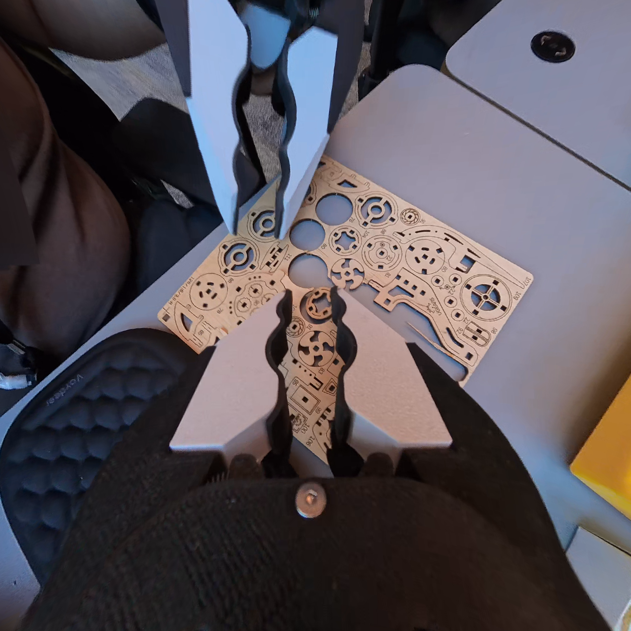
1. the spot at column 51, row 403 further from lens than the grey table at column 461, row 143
no
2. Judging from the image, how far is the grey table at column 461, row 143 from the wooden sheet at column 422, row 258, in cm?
9.9 centimetres
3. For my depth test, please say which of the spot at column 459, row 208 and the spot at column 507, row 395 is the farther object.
the spot at column 459, row 208
